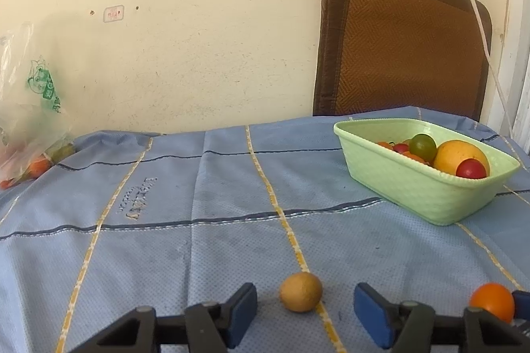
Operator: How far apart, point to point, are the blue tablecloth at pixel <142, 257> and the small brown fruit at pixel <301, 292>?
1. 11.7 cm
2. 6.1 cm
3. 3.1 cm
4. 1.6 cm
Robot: 1
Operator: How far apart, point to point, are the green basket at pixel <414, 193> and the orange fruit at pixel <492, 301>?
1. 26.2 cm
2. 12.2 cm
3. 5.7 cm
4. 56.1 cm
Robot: 2
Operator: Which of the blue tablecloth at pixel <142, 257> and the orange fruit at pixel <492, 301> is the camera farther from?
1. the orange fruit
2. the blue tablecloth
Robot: 2
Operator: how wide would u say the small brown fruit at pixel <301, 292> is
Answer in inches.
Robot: 0.9 in
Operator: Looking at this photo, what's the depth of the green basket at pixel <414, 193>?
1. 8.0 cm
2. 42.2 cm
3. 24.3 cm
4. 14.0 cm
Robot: 3
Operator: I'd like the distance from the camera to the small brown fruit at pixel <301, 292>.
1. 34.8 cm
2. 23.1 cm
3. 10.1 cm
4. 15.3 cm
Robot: 4
